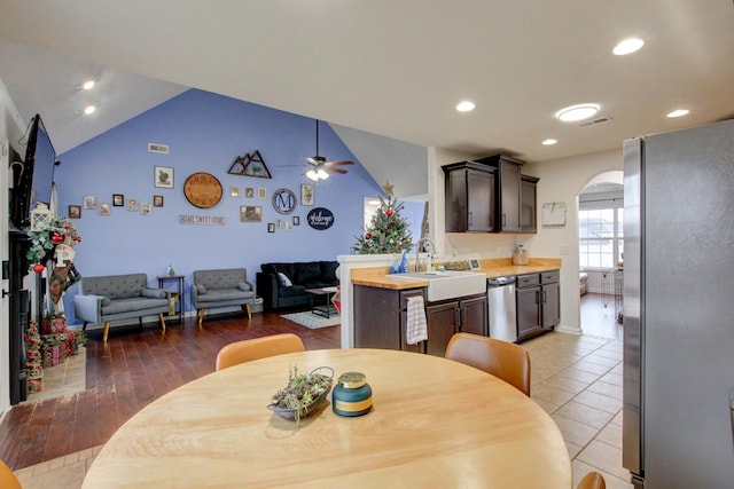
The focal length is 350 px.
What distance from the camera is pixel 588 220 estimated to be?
8.52 metres

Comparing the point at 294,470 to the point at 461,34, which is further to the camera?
the point at 461,34

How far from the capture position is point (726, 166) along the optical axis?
1.31m

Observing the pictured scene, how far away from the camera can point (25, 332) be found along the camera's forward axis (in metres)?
2.91

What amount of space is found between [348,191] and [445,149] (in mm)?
3826

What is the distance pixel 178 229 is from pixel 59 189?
157 centimetres

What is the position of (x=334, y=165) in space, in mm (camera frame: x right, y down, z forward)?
(-535, -1295, 5785)

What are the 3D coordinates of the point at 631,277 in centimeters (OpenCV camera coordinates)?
(118, 15, 158)

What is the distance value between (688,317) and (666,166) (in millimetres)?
616

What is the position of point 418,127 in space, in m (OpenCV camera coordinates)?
(0.52, -1.19, 3.59)

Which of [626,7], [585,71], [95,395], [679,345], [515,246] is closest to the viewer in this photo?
[679,345]

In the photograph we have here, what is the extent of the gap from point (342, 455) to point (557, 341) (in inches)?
173

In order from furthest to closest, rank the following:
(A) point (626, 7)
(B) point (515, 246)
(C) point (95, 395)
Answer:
1. (B) point (515, 246)
2. (C) point (95, 395)
3. (A) point (626, 7)

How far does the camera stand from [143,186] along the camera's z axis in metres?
5.56

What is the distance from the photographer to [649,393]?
152 cm

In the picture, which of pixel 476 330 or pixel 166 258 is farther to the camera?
pixel 166 258

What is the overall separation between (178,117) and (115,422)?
4.93 m

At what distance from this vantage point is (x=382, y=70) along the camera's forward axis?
237 centimetres

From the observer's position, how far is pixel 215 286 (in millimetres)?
6043

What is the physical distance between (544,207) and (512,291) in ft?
5.81

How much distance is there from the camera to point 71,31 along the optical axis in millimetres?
1844

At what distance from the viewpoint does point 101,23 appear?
1.78 m

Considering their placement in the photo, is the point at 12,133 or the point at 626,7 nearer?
the point at 626,7
